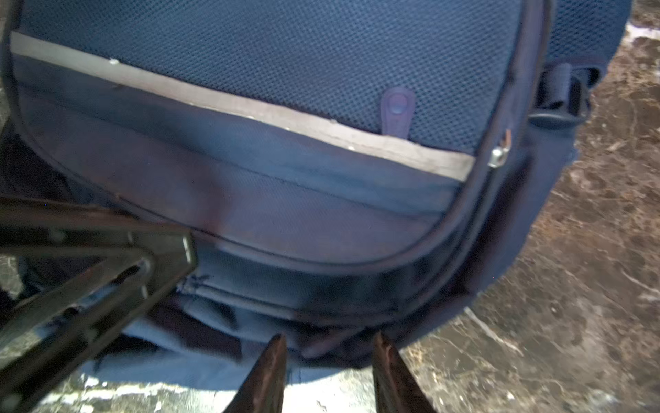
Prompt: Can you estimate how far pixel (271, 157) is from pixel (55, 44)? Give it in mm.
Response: 125 mm.

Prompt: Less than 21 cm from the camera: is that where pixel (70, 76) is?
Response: Yes.

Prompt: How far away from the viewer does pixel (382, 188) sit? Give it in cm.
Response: 10 cm.

